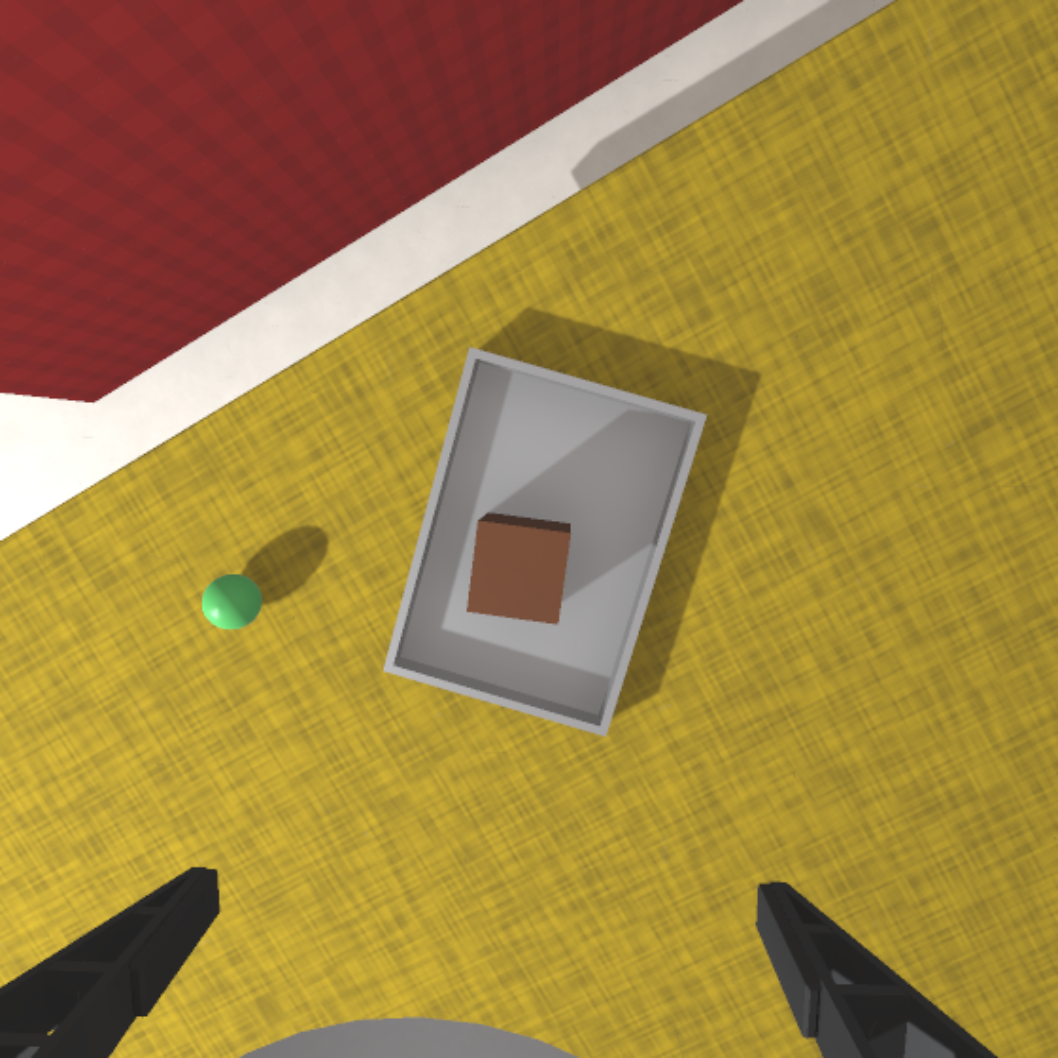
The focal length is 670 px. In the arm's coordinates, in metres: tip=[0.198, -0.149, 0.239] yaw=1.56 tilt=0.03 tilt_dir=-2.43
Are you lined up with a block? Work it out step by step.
Block: pixel (518, 567)
Where the gripper would land: (540, 580)
Gap right in the picture ≈ -0.012 m
Gap up in the picture ≈ 0.007 m
Picture right, in the arm's axes = (cos(yaw), sin(yaw)) = (cos(1.56), sin(1.56)) = (0.011, 1.000)
Picture up, in the arm's axes = (-sin(yaw), cos(yaw)) = (-1.000, 0.011)
Move = gap right * picture right + gap up * picture up = -0.012 * (0.011, 1.000) + 0.007 * (-1.000, 0.011) = (-0.007, -0.012) m
New position = tip + move = (0.198, -0.149) + (-0.007, -0.012) = (0.191, -0.161) m
Length of the move = sqrt((-0.007)^2 + (-0.012)^2) = 0.014 m
Lined up (within 0.02 m)? 0.014 < 0.02, so yes
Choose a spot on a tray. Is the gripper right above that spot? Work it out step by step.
Tray: pixel (548, 475)
Where the gripper would land: (540, 580)
Gap right in the picture ≈ 0.003 m
Gap up in the picture ≈ 0.057 m
Picture right, in the arm's axes = (cos(yaw), sin(yaw)) = (cos(1.56), sin(1.56)) = (0.011, 1.000)
Picture up, in the arm's axes = (-sin(yaw), cos(yaw)) = (-1.000, 0.011)
Move = gap right * picture right + gap up * picture up = 0.003 * (0.011, 1.000) + 0.057 * (-1.000, 0.011) = (-0.057, 0.004) m
New position = tip + move = (0.198, -0.149) + (-0.057, 0.004) = (0.141, -0.145) m
Length of the move = sqrt((-0.057)^2 + 0.004^2) = 0.057 m
Lined up (within 0.02 m)? 0.057 >= 0.02, so no
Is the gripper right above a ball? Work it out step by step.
Ball: pixel (231, 601)
Where the gripper would land: (540, 580)
Gap right in the picture ≈ -0.189 m
Gap up in the picture ≈ -0.020 m
Picture right, in the arm's axes = (cos(yaw), sin(yaw)) = (cos(1.56), sin(1.56)) = (0.011, 1.000)
Picture up, in the arm's axes = (-sin(yaw), cos(yaw)) = (-1.000, 0.011)
Move = gap right * picture right + gap up * picture up = -0.189 * (0.011, 1.000) + (-0.020) * (-1.000, 0.011) = (0.018, -0.189) m
New position = tip + move = (0.198, -0.149) + (0.018, -0.189) = (0.216, -0.338) m
Length of the move = sqrt(0.018^2 + (-0.189)^2) = 0.190 m
Lined up (within 0.02 m)? 0.190 >= 0.02, so no
